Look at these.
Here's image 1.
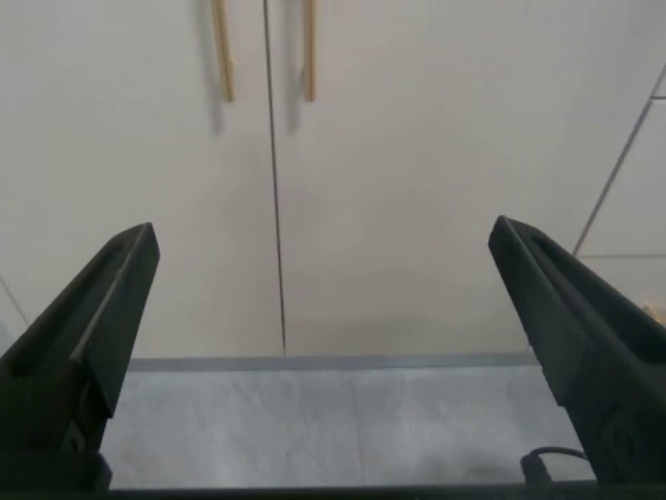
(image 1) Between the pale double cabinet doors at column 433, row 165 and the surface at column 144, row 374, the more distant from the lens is the surface at column 144, row 374.
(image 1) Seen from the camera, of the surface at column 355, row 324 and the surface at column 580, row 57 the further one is the surface at column 355, row 324.
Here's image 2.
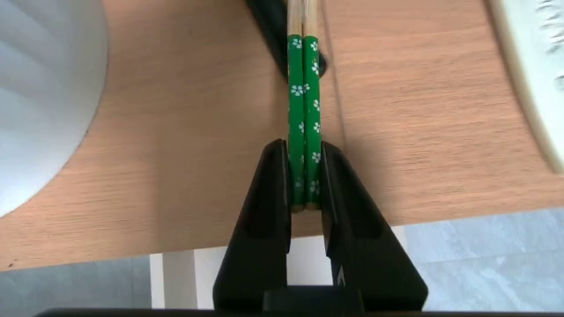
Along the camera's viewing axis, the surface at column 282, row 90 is 13.9 centimetres out.
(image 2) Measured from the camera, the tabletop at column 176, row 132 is 13.6 centimetres away.
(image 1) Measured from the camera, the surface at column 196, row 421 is 71.3 centimetres away.
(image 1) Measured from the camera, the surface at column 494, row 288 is 64.4 centimetres away.
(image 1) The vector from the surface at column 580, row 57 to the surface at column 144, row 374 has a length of 75.7 centimetres.
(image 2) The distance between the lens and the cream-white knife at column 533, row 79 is 13.4 centimetres.
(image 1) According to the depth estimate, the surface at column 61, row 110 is 42.6 centimetres from the camera.
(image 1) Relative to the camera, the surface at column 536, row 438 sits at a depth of 74.5 centimetres.
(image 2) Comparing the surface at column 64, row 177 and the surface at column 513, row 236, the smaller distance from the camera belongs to the surface at column 64, row 177.
